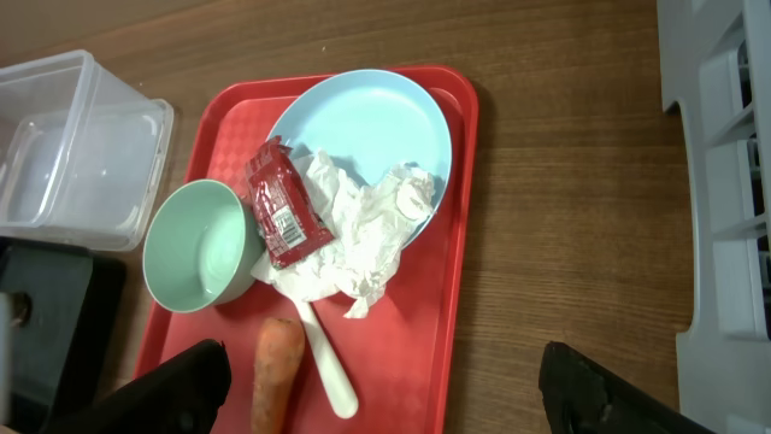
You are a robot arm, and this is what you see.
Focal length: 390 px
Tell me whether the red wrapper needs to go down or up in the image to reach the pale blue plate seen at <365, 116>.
up
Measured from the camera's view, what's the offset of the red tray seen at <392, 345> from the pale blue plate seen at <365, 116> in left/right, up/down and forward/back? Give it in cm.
right 2.3 centimetres, down 19.3 centimetres, back 5.9 centimetres
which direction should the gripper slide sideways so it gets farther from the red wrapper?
right
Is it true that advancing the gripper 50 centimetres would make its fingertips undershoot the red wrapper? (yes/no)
no
